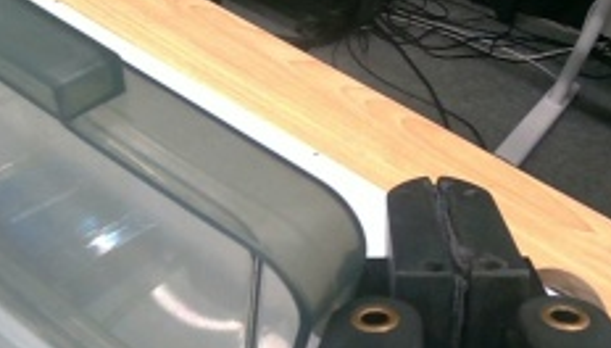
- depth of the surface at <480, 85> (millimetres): 1585
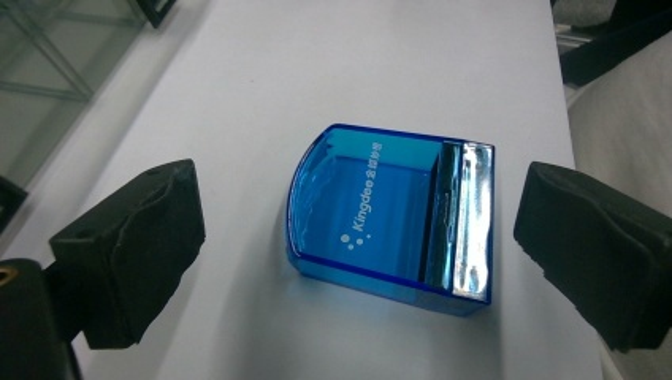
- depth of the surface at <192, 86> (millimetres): 149
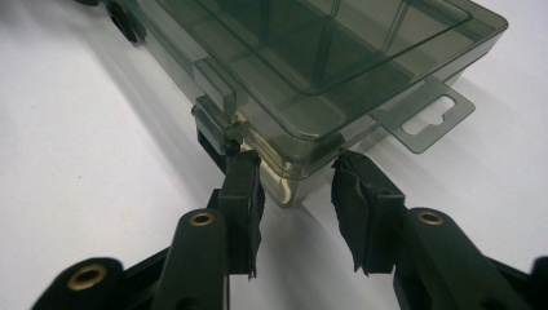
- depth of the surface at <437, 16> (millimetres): 140
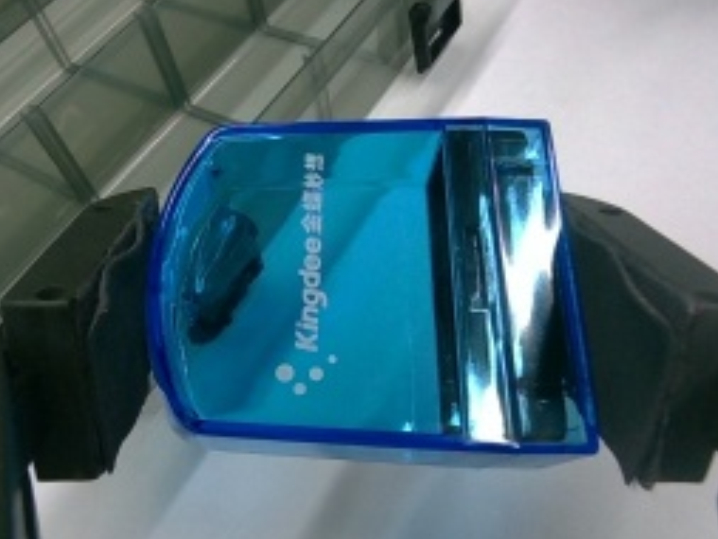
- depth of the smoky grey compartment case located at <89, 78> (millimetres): 176
